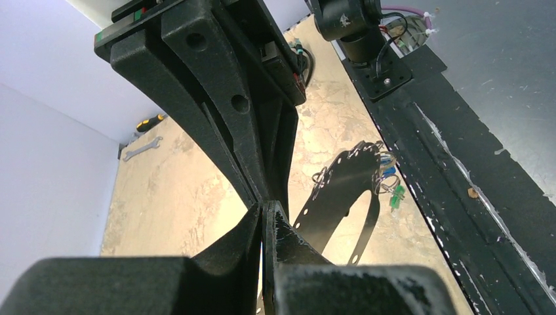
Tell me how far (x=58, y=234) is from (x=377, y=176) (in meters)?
0.739

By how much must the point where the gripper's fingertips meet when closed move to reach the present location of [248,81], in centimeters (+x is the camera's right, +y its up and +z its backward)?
(-0.9, 6.5, 0.2)

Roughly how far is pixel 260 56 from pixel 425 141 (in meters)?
0.304

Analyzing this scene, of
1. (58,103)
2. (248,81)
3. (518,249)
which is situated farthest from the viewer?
(58,103)

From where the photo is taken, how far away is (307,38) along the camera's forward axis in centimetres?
62.2

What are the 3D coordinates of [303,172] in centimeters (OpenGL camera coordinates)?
(3.5, -2.1, -46.2)

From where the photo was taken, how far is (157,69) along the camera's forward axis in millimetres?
117

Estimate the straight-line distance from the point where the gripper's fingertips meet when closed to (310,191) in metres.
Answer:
0.297

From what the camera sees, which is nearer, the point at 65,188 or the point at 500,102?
the point at 500,102

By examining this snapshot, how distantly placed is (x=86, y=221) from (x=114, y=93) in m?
0.361

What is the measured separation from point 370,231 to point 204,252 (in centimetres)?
31.6

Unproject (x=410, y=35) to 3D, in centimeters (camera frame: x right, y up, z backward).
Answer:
(21.1, 20.4, -46.0)

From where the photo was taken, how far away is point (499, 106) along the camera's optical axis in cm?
33.8

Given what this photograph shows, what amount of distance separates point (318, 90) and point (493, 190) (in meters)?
0.322

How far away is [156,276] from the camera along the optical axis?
0.033 m

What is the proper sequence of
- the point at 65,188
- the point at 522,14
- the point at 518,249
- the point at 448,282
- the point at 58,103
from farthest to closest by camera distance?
the point at 58,103 → the point at 65,188 → the point at 522,14 → the point at 448,282 → the point at 518,249

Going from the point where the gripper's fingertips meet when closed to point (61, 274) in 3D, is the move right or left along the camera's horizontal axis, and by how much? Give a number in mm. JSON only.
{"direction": "left", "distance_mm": 18}

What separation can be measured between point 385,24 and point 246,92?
1.551ft

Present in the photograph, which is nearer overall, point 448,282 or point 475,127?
point 448,282

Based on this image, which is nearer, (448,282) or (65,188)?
(448,282)

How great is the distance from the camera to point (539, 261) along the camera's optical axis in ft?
0.857

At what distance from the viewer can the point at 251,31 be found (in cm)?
14.2

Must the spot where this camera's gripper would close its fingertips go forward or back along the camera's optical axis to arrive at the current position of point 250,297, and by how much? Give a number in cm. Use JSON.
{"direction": "back", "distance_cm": 6.3}

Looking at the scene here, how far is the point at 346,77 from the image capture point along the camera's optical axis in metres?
0.506

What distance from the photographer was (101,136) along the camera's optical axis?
0.895m

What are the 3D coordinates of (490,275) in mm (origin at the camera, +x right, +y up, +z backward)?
(208, -115, -279)

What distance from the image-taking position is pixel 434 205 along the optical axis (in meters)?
0.335
